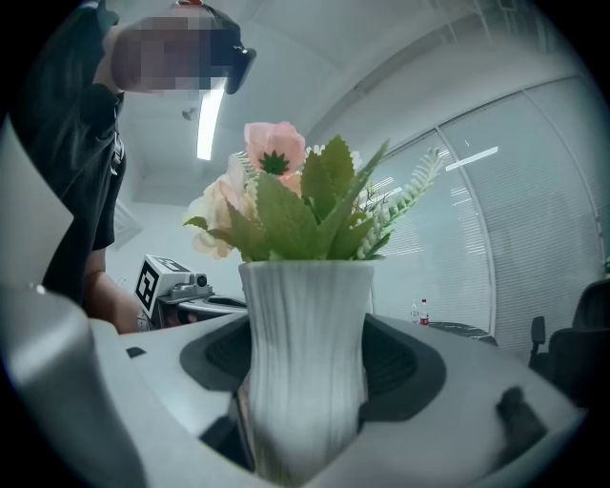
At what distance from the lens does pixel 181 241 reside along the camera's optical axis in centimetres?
244.6

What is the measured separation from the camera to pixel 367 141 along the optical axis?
1.518 m

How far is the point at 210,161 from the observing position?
2.319 meters

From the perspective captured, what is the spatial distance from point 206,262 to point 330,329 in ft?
10.569

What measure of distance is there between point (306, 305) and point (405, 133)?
6.275 feet

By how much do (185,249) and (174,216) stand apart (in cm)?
79.1

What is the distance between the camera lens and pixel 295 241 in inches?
2.49

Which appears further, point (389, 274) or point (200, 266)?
point (200, 266)

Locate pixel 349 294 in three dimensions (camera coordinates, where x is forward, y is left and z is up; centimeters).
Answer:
(5.7, -1.8, -2.2)

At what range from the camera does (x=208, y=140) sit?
1413 mm

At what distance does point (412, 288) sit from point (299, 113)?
8.647ft

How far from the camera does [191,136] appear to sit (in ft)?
5.471

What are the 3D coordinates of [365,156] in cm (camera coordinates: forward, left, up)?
(155.6, -73.8, 106.7)

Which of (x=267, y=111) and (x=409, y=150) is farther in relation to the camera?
(x=267, y=111)

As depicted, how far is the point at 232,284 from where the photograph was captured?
2619 millimetres

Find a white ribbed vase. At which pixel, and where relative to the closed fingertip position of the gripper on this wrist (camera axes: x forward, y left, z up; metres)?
[306,362], offset (-0.052, -0.007, -0.002)

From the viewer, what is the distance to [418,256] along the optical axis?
1.082 metres

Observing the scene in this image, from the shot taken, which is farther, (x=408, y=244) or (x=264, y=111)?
(x=264, y=111)
